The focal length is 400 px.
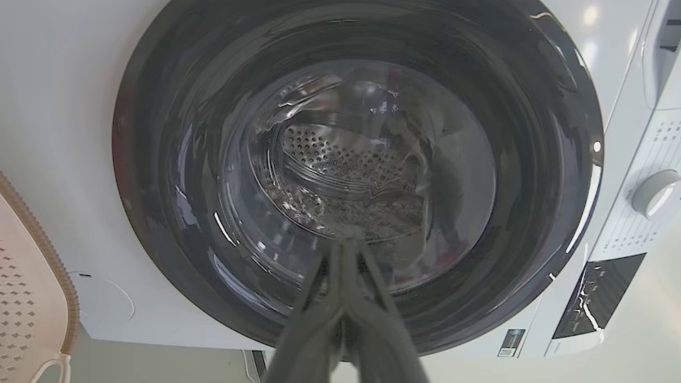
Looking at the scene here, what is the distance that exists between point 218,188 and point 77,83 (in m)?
0.166

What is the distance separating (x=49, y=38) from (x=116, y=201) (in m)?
0.183

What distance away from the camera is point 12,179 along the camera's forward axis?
45.4 centimetres

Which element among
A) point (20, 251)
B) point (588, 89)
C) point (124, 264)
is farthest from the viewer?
point (124, 264)

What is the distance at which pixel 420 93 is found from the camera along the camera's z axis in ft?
1.193

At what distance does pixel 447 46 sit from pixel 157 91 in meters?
0.253

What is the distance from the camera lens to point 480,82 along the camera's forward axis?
33.6 centimetres

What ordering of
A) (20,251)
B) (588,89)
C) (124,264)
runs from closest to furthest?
1. (588,89)
2. (20,251)
3. (124,264)

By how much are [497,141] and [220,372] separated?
1140mm

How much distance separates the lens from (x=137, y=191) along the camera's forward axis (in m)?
0.402

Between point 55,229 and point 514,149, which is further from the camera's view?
point 55,229

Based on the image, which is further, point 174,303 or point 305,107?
point 174,303

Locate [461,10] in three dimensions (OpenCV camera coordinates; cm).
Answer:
(9.3, -13.9, 29.7)

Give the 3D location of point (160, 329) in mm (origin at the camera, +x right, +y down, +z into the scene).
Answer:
(-274, 211, 599)

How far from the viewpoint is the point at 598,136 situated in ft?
1.097

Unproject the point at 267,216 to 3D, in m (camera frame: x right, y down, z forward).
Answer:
(-0.084, 0.028, 0.456)

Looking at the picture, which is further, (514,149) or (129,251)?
(129,251)

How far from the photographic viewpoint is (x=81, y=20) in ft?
1.132

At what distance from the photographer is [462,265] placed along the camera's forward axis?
0.435 metres

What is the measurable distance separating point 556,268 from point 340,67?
301 millimetres

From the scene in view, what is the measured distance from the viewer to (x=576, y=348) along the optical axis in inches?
21.67

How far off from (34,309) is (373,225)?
394mm

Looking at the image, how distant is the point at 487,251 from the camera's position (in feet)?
1.377
